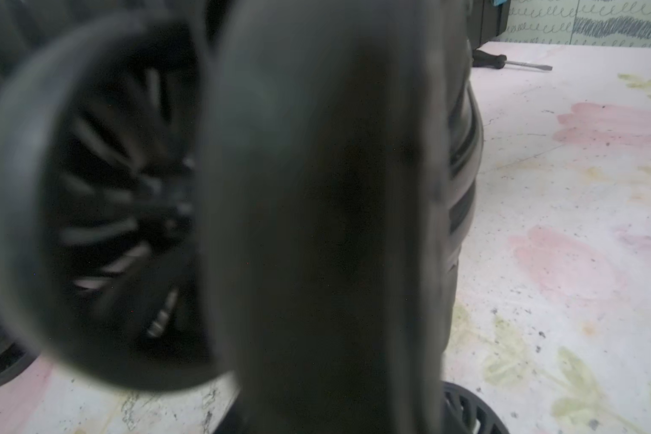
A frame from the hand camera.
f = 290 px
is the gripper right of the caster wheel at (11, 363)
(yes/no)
yes
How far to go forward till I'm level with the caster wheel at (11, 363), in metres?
~0.09m
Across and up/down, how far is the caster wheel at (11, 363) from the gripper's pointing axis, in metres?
left by 0.28m; down by 0.14m
